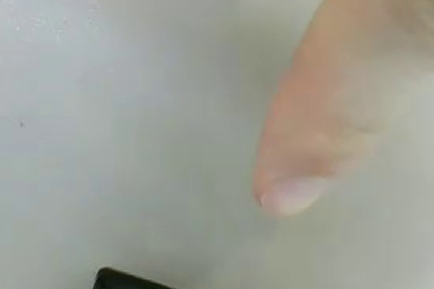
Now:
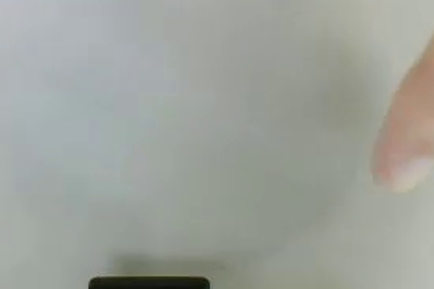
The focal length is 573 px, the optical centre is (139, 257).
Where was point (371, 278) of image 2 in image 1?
out of view
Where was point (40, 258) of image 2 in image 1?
out of view
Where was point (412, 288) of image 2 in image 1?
out of view
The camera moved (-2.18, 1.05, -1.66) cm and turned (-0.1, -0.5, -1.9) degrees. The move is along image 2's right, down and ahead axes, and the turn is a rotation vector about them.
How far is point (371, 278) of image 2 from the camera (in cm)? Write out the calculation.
Match in image 1: out of view, so can't triangulate
Depth ≈ 17.2 cm
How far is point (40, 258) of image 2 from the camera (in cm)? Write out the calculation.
Match in image 1: out of view, so can't triangulate
Depth ≈ 17.6 cm
